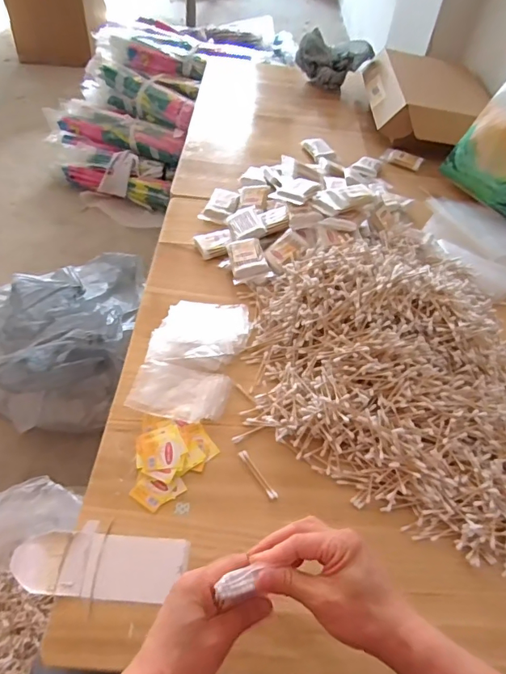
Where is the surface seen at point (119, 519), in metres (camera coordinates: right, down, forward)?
(-0.148, 0.202, 0.517)

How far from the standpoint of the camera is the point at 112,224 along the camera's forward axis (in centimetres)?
160.4

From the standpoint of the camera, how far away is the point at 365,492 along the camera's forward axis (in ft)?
1.80

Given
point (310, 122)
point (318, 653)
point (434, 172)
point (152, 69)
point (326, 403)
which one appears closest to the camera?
point (318, 653)

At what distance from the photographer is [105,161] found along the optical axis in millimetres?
1653

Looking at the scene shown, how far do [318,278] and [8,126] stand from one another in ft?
6.23

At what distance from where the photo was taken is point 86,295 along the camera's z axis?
1179 millimetres

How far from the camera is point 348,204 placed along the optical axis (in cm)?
75.3

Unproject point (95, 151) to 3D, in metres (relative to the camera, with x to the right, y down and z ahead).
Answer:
(-0.558, -0.658, 1.653)

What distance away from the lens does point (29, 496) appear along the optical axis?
799 mm

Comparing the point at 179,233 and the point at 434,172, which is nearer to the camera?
the point at 179,233

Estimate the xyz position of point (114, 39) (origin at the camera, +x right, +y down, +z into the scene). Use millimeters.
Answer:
(-483, -1037, 1624)

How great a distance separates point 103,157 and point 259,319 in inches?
49.15

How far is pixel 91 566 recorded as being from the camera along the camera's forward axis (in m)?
0.49

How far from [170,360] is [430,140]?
0.72m

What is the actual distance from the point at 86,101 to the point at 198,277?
1287 millimetres

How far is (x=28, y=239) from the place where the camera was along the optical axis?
1546mm

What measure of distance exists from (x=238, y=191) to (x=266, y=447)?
0.52 meters

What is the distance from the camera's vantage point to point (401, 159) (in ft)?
3.21

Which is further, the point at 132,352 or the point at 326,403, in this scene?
the point at 132,352

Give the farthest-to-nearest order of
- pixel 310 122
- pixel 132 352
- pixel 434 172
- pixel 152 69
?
pixel 152 69 > pixel 310 122 > pixel 434 172 > pixel 132 352

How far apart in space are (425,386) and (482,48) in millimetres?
997
